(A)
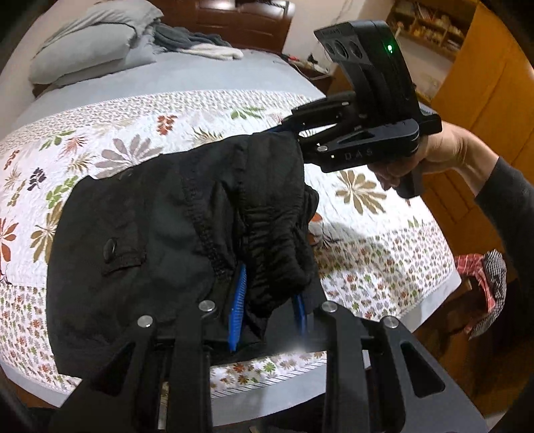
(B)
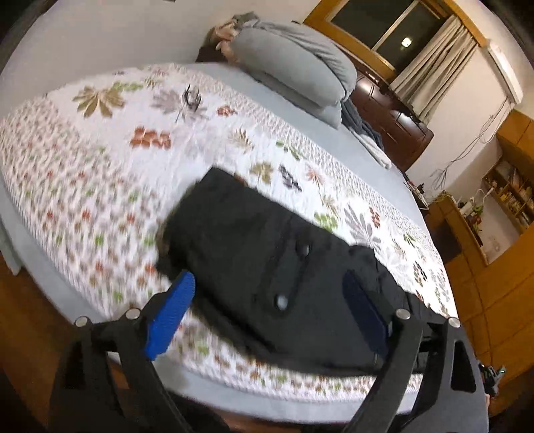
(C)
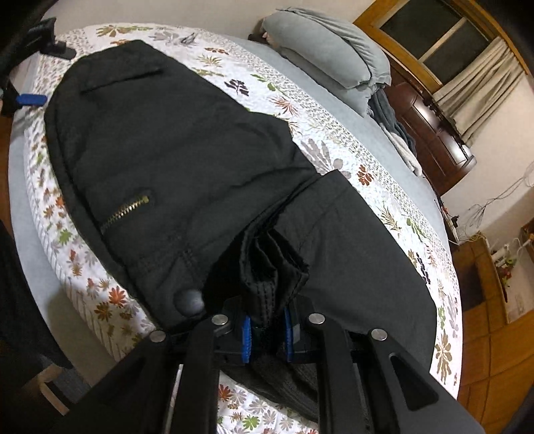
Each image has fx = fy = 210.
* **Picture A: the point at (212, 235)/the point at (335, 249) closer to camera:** The point at (212, 235)
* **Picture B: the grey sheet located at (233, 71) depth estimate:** 35.4 inches
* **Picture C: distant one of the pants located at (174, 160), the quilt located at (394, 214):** The quilt
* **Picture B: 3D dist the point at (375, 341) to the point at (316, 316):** 6.7 inches
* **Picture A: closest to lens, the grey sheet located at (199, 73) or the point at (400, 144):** The point at (400, 144)
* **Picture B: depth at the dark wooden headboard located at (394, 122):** 62.3 inches
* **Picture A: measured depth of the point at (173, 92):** 21.9 inches
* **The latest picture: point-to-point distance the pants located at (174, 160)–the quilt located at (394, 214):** 19.7 inches
